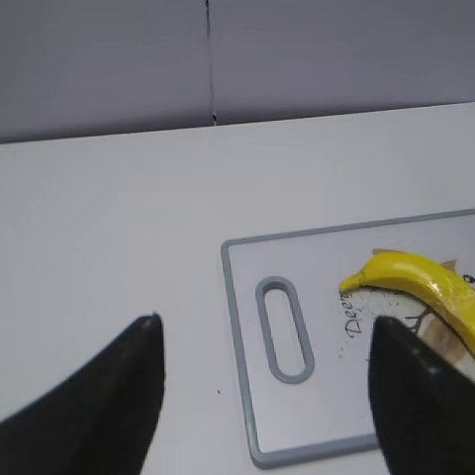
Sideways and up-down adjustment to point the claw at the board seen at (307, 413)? right by 37 mm; down by 211 mm
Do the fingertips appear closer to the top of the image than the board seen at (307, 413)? yes
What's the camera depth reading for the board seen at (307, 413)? 397 mm
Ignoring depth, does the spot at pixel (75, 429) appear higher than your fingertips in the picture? no
